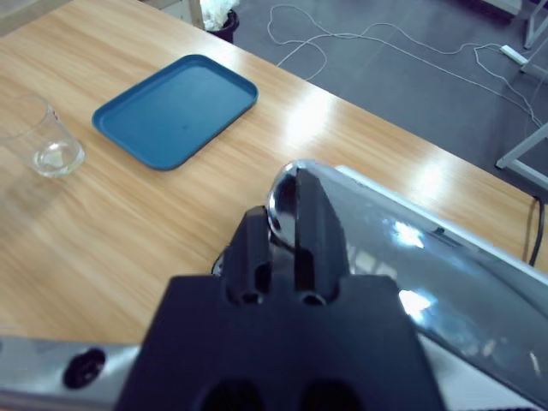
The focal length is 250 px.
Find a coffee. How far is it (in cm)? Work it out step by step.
Position in the image: (54, 157)
Endpoints: (13, 154), (59, 119)
Size in the image = sqrt((59 - 13)^2 + (154 - 119)^2) = 58 px
True size ≈ 6.7 cm
Depth = focal length * true size / size in the image = 250 * 6.7 / 58 = 28.9 cm
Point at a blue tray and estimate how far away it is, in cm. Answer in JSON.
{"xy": [175, 110], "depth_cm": 41.1}
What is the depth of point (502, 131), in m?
1.615
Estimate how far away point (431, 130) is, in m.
1.545
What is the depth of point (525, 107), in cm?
176.7
